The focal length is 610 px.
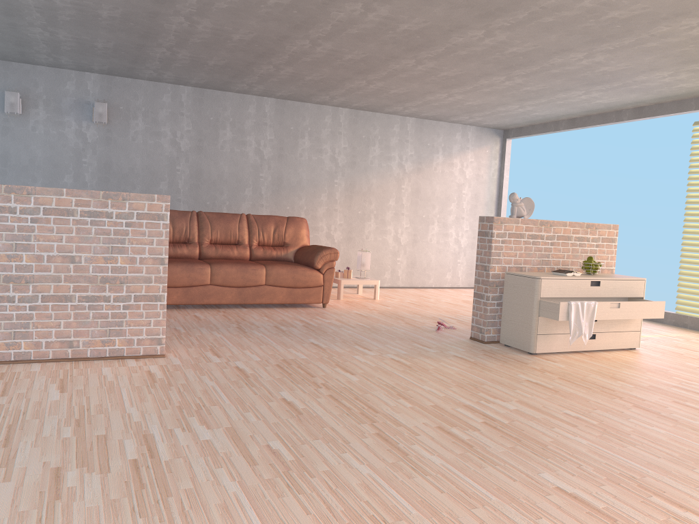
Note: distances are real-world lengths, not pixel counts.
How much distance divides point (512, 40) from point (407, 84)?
1881 mm

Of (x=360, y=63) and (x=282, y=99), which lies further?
(x=282, y=99)

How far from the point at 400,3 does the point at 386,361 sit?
2474 millimetres

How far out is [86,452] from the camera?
2382 millimetres

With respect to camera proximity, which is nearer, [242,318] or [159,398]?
[159,398]

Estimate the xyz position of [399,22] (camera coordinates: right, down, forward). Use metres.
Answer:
(0.38, -1.81, 4.58)

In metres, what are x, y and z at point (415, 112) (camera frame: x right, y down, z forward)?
(0.90, -2.04, 8.26)

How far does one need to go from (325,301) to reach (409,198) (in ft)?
9.48

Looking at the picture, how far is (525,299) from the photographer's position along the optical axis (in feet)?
15.5

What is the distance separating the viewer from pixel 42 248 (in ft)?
11.9

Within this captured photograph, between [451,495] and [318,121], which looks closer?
[451,495]

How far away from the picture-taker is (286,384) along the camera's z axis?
3491 mm

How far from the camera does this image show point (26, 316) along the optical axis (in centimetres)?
361

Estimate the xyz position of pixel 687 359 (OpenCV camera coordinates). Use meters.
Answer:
(2.70, 0.78, 4.84)

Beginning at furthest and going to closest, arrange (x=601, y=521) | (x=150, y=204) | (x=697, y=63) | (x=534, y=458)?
(x=697, y=63) → (x=150, y=204) → (x=534, y=458) → (x=601, y=521)

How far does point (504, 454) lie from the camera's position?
2.60 metres

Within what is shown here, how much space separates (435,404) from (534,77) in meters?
4.01

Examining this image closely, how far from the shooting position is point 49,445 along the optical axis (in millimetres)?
2429

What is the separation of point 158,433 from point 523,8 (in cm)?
353

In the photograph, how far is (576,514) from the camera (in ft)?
6.85

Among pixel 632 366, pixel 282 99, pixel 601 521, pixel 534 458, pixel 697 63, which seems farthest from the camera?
pixel 282 99

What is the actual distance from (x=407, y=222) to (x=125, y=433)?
259 inches

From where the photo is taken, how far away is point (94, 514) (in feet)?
6.26
